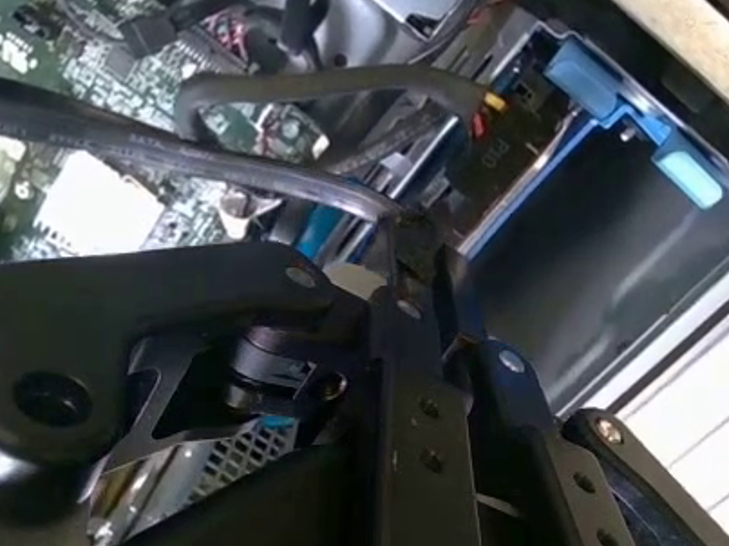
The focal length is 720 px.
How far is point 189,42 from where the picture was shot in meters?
0.293

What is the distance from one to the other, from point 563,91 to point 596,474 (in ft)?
0.302

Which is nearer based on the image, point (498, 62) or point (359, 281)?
point (359, 281)

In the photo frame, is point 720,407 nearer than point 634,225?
No

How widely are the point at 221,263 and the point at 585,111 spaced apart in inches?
4.12

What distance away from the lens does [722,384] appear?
0.348 metres

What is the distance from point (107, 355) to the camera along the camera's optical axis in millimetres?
78

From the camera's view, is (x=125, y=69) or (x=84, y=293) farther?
(x=125, y=69)

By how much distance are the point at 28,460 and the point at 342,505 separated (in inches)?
1.31

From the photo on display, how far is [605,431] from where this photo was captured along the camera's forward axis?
0.112m

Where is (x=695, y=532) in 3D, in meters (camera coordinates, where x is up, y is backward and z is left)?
(-0.036, -0.096, -0.046)

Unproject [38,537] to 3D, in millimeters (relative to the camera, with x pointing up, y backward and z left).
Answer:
(-25, -68, 31)

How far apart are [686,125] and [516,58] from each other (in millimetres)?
41

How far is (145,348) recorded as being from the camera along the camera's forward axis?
0.289ft

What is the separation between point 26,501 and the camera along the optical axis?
2.64 inches

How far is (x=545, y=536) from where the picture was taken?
0.270 ft

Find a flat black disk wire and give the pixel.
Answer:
(178, 156)

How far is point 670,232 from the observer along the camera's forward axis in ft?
0.655
